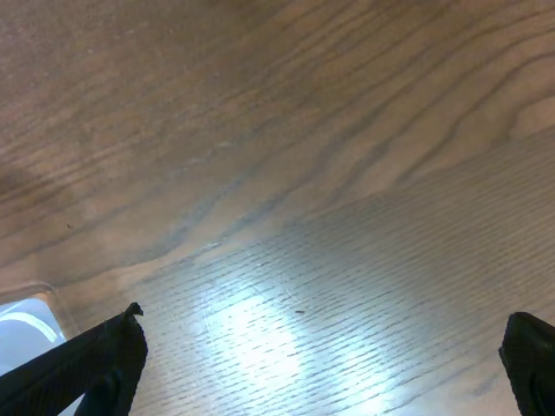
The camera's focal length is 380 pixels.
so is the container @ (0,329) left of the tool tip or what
Yes

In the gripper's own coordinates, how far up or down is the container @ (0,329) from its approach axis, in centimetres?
down by 11.1

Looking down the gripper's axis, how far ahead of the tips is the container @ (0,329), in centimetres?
12.2

